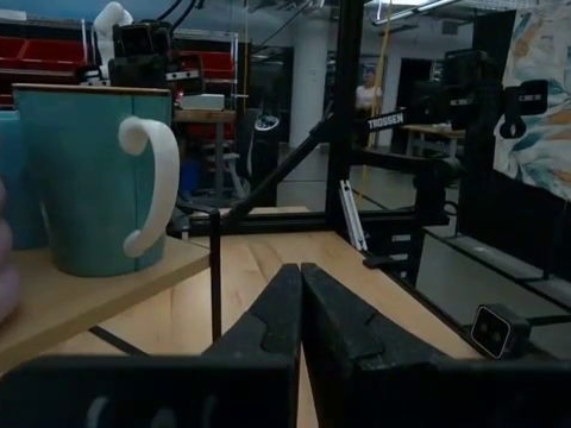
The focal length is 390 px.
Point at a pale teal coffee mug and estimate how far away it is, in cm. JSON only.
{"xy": [99, 138], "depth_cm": 21.6}
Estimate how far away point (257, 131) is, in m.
1.885
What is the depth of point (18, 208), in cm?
28.7
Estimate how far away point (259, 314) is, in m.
0.074
